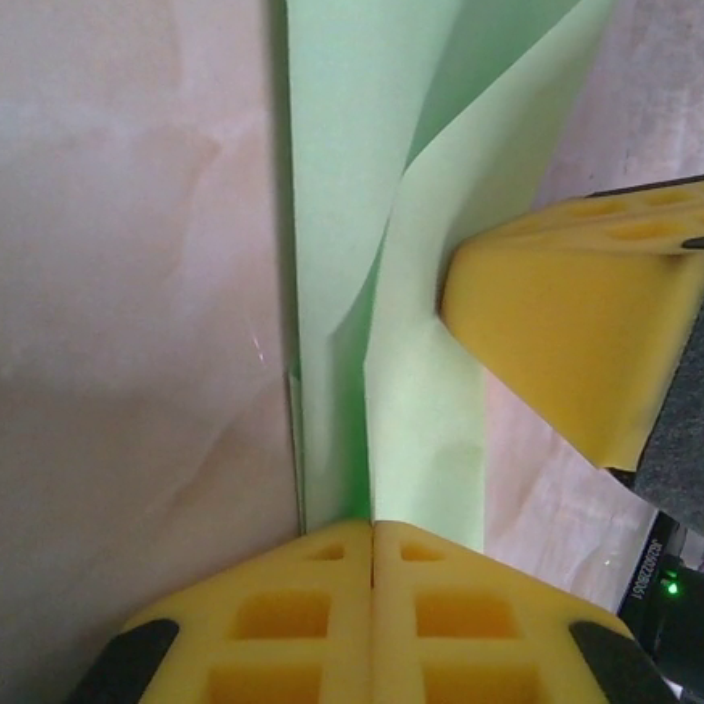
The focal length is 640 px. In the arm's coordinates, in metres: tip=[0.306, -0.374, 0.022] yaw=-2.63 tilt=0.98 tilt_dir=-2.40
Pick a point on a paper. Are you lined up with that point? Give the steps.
Paper: pixel (443, 47)
Where the gripper would land if lowered straight down: (335, 538)
Offset right in the picture ≈ 0.021 m
Offset up in the picture ≈ 0.072 m
Picture right, in the arm's axes = (cos(yaw), sin(yaw)) = (cos(-2.63), sin(-2.63)) = (-0.872, -0.490)
Picture up, in the arm's axes = (-sin(yaw), cos(yaw)) = (0.490, -0.872)
Move = offset right * picture right + offset up * picture up = 0.021 * (-0.872, -0.490) + 0.072 * (0.490, -0.872) = (0.017, -0.073) m
Goal = tip + move = (0.306, -0.374) + (0.017, -0.073) = (0.323, -0.447) m
Length of the move = sqrt(0.017^2 + (-0.073)^2) = 0.075 m
Lined up (within 0.02 m)? 0.075 >= 0.02, so no
